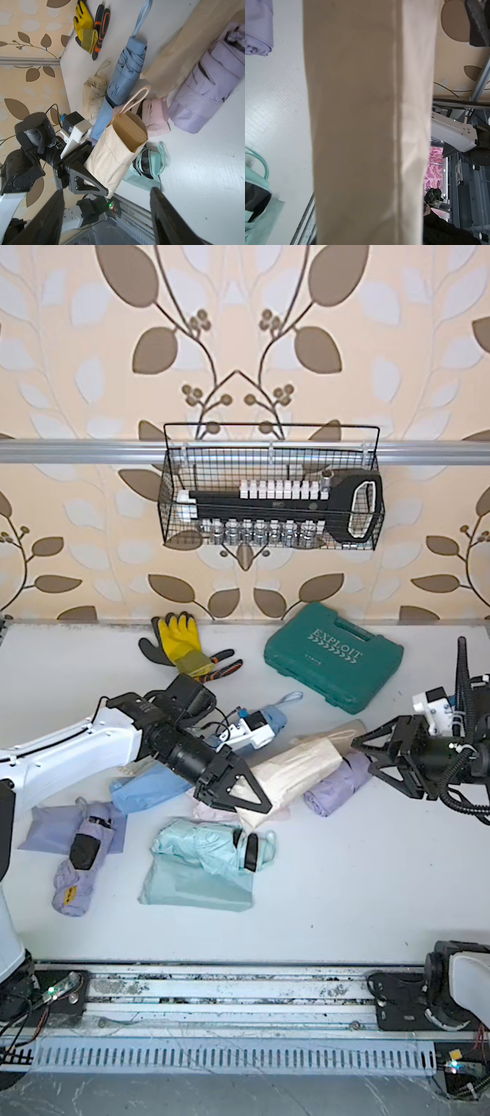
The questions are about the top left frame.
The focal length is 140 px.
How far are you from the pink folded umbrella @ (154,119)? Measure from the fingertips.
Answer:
25.4 centimetres
